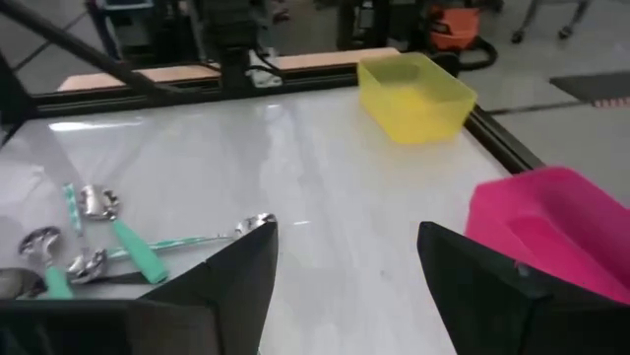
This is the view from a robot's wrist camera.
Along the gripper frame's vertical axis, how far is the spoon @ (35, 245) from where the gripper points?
down 0.126 meters
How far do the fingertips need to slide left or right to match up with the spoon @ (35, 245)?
left 0.307 meters
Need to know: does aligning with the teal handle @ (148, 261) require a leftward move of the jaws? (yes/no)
yes
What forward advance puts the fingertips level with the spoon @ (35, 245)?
around 0.190 meters
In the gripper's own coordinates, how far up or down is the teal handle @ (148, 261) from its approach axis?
down 0.126 meters
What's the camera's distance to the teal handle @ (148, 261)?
around 0.305 meters
